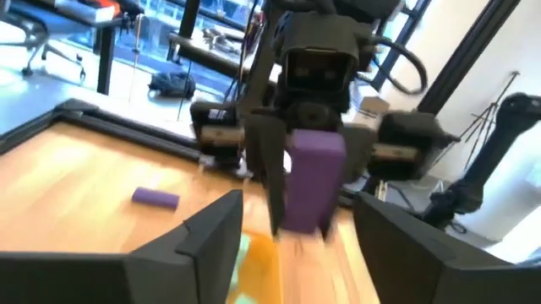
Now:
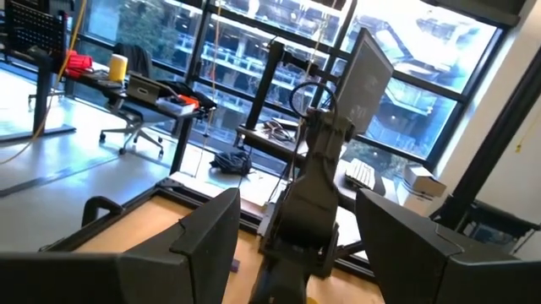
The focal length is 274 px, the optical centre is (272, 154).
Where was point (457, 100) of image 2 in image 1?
[409, 14]
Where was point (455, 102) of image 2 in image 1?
[407, 16]
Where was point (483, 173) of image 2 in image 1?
[455, 83]
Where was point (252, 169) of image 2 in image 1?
[196, 91]
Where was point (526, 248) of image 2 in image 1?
[446, 158]
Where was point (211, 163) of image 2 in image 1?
[149, 85]
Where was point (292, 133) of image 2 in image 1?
[239, 45]
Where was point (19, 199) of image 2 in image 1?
out of view
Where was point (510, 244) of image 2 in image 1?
[434, 154]
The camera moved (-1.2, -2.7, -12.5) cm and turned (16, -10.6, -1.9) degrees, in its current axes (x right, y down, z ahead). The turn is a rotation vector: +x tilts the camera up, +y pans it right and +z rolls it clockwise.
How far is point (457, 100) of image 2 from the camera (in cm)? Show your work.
In image 1: (409, 14)
Lens distortion: small
Corrected for the turn = (409, 14) rotated by (-16, 10.6, 1.9) degrees = (465, 96)
Shift in x = 465 - 457 = 8 px, too small to triangulate
Depth by eye ≈ 310.8 cm
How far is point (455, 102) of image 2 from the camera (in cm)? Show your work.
In image 1: (407, 16)
Lens distortion: small
Corrected for the turn = (407, 16) rotated by (-16, 10.6, 1.9) degrees = (463, 98)
Shift in x = 463 - 455 = 8 px, too small to triangulate
Depth by eye ≈ 316.1 cm
